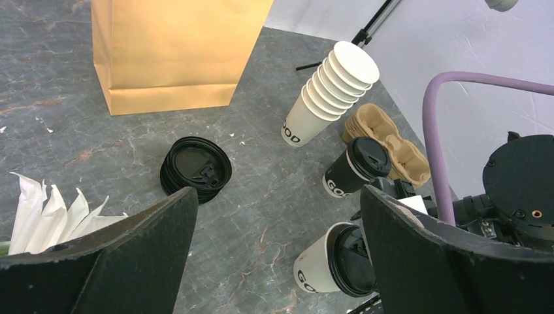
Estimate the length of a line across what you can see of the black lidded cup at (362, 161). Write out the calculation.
True size ≈ 13.4 cm
Endpoints: (323, 181), (387, 149)
Size in the image = sqrt((387 - 323)^2 + (181 - 149)^2) = 72 px
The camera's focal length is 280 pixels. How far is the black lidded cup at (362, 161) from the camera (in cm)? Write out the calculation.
Distance = focal length * true size / size in the image = 280 * 13.4 / 72 = 52.1 cm
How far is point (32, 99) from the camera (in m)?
0.40
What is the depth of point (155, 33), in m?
0.35
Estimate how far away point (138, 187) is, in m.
0.40
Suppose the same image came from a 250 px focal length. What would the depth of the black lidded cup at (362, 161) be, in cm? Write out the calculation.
Distance = focal length * true size / size in the image = 250 * 13.4 / 72 = 46.5 cm
